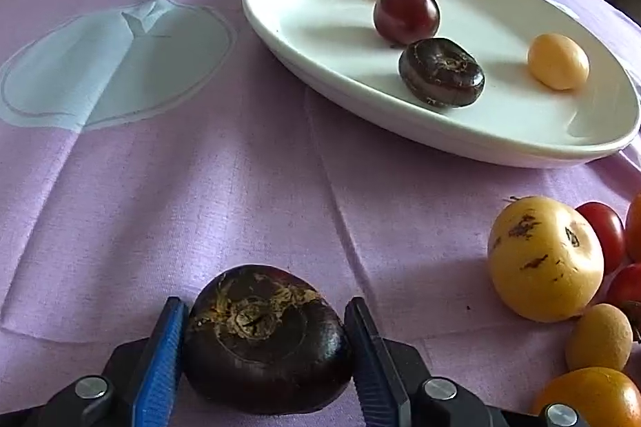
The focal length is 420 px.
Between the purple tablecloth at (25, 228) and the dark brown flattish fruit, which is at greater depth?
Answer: the purple tablecloth
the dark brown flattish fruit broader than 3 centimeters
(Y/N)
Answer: Y
